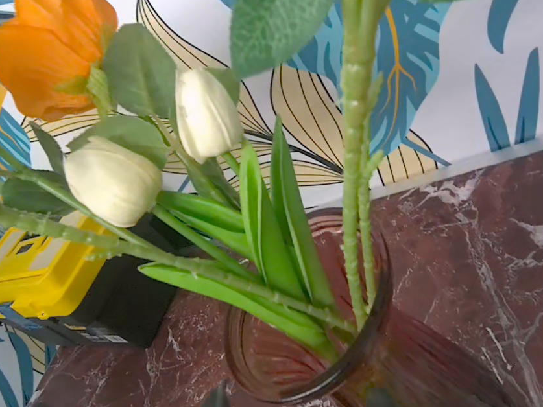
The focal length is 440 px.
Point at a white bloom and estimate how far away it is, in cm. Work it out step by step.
Pixel: (115, 179)
Opposite edges: (67, 156), (153, 205)
Apparent size = sqrt((153 - 67)**2 + (205 - 156)**2) = 99 px
Real size ~ 4.6 cm
Distance = focal length * real size / apparent size = 440 * 4.6 / 99 = 20.4 cm
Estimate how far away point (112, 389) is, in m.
0.624
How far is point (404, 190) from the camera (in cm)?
53.7
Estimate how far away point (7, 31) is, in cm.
22.3
